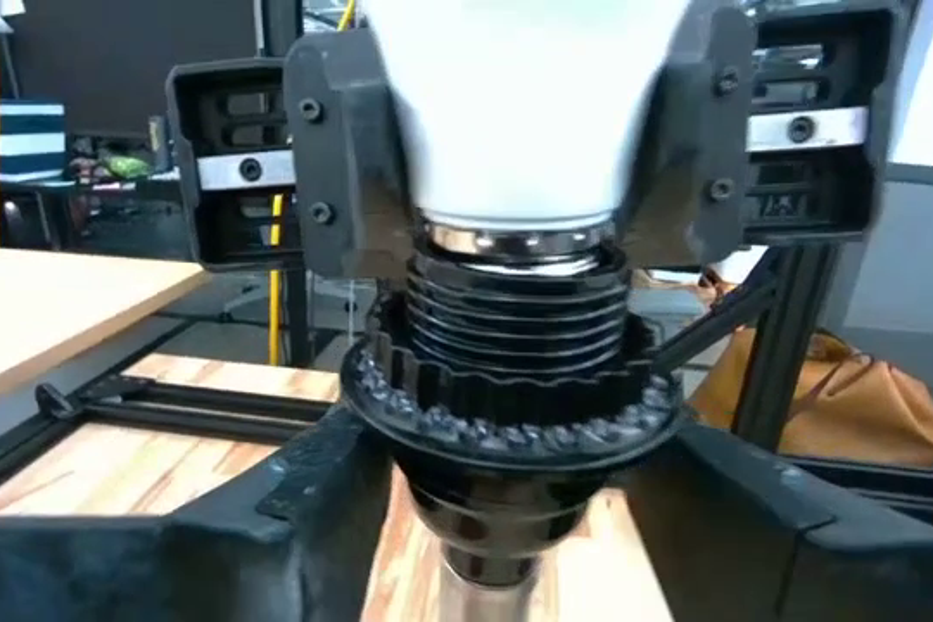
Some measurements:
1. vertical offset, wrist-cam image, gripper line to the bulb at pixel (524, 75)
Answer in a sentence.
Move 6.0 centimeters up.
2. What's the z-distance of the bulb at pixel (524, 75) from the camera? Tell me briefly.
About 6.4 centimeters from the camera.
